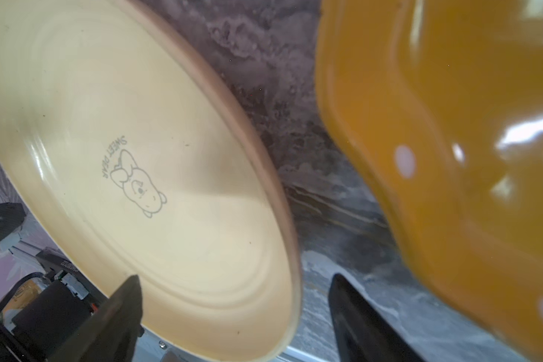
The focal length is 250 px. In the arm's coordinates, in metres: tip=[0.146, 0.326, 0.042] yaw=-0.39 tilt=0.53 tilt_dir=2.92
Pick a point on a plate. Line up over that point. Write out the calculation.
Plate: at (129, 149)
Going straight down, the gripper lands at: (258, 240)
Gap right in the image ~ -0.075 m
Gap up in the image ~ 0.023 m
Image right, in the arm's axes = (cos(yaw), sin(yaw)) = (cos(-0.39), sin(-0.39)) = (0.925, -0.380)
Image up, in the arm's axes = (-sin(yaw), cos(yaw)) = (0.380, 0.925)
Move = gap right * image right + gap up * image up = -0.075 * (0.925, -0.380) + 0.023 * (0.380, 0.925) = (-0.061, 0.050) m
Target = tip + move = (0.146, 0.326) + (-0.061, 0.050) = (0.085, 0.376) m
Distance to move = sqrt((-0.061)**2 + 0.050**2) = 0.079 m
Already lined up (within 0.02 m)? 0.079 >= 0.02, so no
